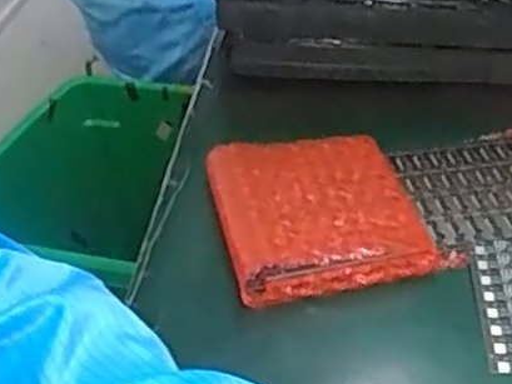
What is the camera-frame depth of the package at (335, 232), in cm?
47.6
